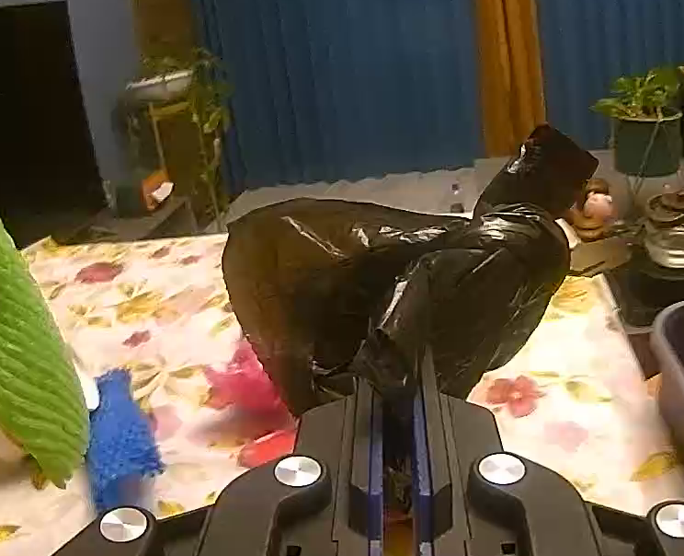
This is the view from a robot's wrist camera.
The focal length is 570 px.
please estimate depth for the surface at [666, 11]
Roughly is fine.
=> 261 centimeters
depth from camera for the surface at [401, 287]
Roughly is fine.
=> 14 centimeters
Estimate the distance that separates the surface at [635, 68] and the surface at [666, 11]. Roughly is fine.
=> 41 centimeters
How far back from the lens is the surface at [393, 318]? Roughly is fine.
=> 13 centimeters
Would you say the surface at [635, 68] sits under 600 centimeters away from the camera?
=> yes
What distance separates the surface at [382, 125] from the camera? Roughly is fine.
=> 324 centimeters
